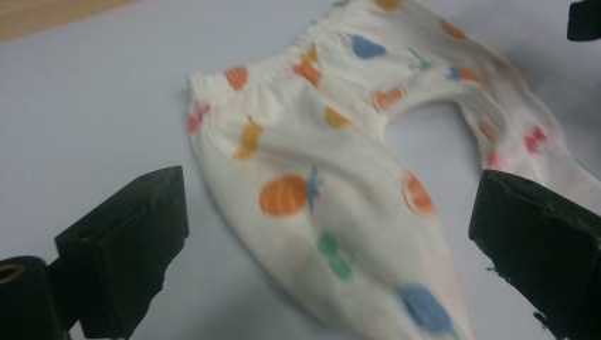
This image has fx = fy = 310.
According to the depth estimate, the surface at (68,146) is 7 in from the camera.
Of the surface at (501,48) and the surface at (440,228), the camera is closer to the surface at (440,228).
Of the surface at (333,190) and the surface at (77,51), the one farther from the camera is the surface at (77,51).
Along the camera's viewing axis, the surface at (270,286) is 7 in out.
